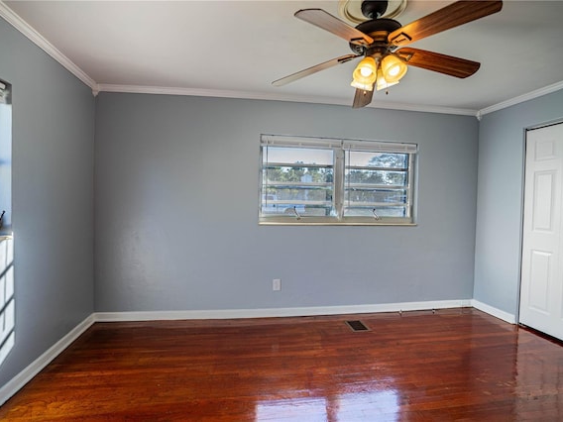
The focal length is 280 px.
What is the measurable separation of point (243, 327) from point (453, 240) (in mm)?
2604

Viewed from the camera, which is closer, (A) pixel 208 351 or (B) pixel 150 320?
(A) pixel 208 351

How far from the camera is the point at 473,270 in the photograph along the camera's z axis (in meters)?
3.42

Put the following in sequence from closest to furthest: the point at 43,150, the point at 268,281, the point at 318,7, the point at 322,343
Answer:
the point at 318,7 → the point at 43,150 → the point at 322,343 → the point at 268,281

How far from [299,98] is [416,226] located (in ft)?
6.41

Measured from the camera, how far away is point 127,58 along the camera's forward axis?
222 cm

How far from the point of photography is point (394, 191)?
3.34 m

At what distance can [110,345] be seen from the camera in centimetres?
241

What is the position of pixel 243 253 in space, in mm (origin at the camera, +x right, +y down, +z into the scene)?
(-400, 442, 2984)

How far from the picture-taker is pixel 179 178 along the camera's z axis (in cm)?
288

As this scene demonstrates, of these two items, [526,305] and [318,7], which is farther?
[526,305]

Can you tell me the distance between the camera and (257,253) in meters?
3.01

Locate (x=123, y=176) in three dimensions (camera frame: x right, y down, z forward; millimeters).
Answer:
(-1560, -337, 2807)

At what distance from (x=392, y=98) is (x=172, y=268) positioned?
9.47ft

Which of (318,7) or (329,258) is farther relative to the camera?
(329,258)

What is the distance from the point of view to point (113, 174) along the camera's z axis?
9.18 ft

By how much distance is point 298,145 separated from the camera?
3068 mm

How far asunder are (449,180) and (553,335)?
1760 mm

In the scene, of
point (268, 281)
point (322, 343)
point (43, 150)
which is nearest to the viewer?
point (43, 150)

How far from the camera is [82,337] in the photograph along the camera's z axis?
253cm

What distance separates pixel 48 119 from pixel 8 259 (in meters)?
1.03

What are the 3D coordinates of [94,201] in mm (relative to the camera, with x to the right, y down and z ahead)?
(-1826, -92, 2780)

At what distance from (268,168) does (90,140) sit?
1722mm
